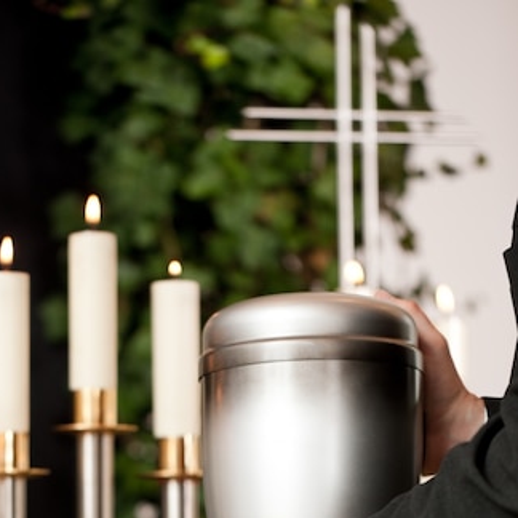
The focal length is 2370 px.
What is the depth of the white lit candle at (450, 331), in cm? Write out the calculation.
Opposite edges: (435, 290), (467, 373)
Physical size ≈ 9.7 cm
Apparent size = √((467 − 435)² + (373 − 290)²) = 89 px
Distance from the camera = focal length × physical size / apparent size = 2370 × 9.7 / 89 = 258.3 cm
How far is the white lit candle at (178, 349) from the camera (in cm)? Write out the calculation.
Opposite edges: (175, 279), (175, 437)
Physical size ≈ 15.9 cm
Apparent size = 437 − 279 = 158 px
Distance from the camera = focal length × physical size / apparent size = 2370 × 15.9 / 158 = 238.5 cm
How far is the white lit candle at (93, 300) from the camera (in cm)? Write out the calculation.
Opposite edges: (93, 228), (92, 391)
Physical size ≈ 16.0 cm
Apparent size = √((93 − 92)² + (391 − 228)²) = 163 px
Distance from the camera = focal length × physical size / apparent size = 2370 × 16.0 / 163 = 232.6 cm
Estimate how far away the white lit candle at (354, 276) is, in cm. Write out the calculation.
Opposite edges: (355, 258), (355, 294)
Physical size ≈ 3.2 cm
Apparent size = 294 − 258 = 36 px
Distance from the camera = focal length × physical size / apparent size = 2370 × 3.2 / 36 = 210.7 cm
